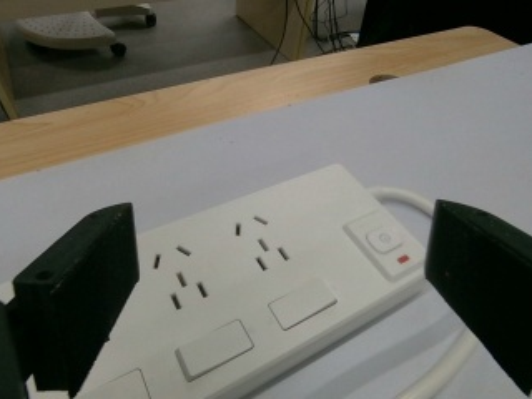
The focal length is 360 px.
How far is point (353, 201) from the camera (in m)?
0.208
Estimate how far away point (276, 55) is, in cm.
173.9
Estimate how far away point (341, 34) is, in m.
1.791
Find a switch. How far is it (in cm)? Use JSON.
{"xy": [223, 344], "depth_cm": 14.7}
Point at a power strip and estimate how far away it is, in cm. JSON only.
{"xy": [278, 270], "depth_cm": 17.4}
